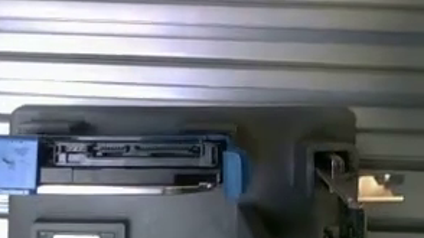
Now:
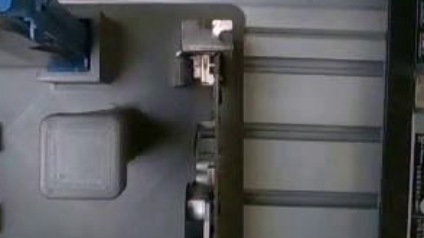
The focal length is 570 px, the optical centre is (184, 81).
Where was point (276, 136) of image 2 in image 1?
[384, 229]
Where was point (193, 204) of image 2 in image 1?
out of view
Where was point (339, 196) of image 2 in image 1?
out of view
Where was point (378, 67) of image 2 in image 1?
out of view
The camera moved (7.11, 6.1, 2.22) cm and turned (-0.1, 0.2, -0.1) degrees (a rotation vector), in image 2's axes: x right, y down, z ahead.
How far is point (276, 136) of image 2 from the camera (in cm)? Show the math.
In image 1: (384, 229)
Lens distortion: small
With the camera's turn undone = (384, 229) rotated by (0.1, -0.2, 0.1) degrees = (381, 228)
Disparity in x = 381 − 276 = 105 px
Pixels from centre = 381 − 184 = 197 px
Depth = (focal length × move right − pixels from centre × move ahead) / disparity = (570 × 7.11 − 197 × 2.22) / 105 = (4052.7 − 437.34) / 105 = 3615.36 / 105 = 34.4 cm
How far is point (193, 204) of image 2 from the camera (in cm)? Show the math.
In image 1: out of view, so can't triangulate
Depth by eye ≈ 26.0 cm
